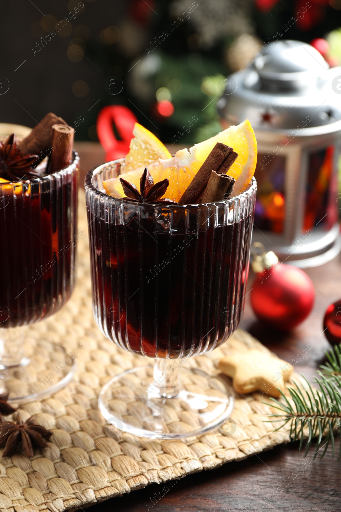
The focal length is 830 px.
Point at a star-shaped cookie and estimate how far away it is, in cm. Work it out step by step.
Position in the image: (256, 372)
Edges: (218, 365), (289, 377)
Span in the image = √((289 - 218)² + (377 - 365)²) = 72 px
Physical span ≈ 3.9 cm
Depth = focal length × physical span / span in the image = 830 × 3.9 / 72 = 45.0 cm
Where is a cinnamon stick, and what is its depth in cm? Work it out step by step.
Position in the image: (205, 173)
Edges: (183, 204), (225, 144)
Span in the image = √((225 - 183)² + (204 - 144)²) = 73 px
Physical span ≈ 3.4 cm
Depth = focal length × physical span / span in the image = 830 × 3.4 / 73 = 38.7 cm
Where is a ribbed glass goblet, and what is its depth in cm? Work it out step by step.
Position in the image: (167, 303)
Edges: (120, 160), (171, 436)
Span in the image = √((171 - 120)² + (436 - 160)²) = 281 px
Physical span ≈ 13.8 cm
Depth = focal length × physical span / span in the image = 830 × 13.8 / 281 = 40.8 cm
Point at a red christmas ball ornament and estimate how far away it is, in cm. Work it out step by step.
Position in the image: (281, 293)
Edges: (257, 243), (296, 325)
Span in the image = √((296 - 257)² + (325 - 243)²) = 91 px
Physical span ≈ 5.5 cm
Depth = focal length × physical span / span in the image = 830 × 5.5 / 91 = 50.2 cm
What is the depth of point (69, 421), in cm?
43.7
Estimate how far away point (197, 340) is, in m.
0.411
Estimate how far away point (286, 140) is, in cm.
55.1
